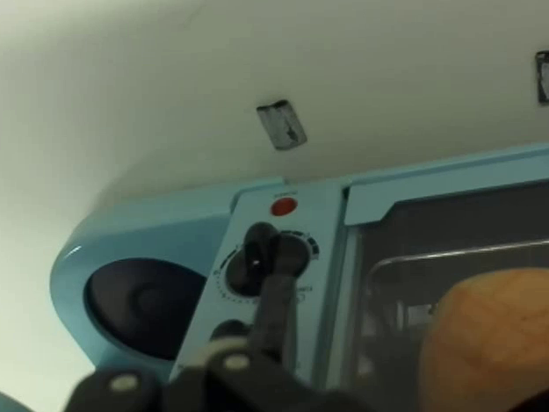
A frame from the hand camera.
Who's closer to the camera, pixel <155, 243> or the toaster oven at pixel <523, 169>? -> The toaster oven at pixel <523, 169>.
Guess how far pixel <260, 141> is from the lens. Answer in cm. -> ~33.9 centimetres.
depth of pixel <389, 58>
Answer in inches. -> ~11.7 inches.
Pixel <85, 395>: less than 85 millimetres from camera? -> No.
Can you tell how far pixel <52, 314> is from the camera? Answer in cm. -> ~45.9 centimetres.
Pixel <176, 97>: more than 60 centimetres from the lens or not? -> No.
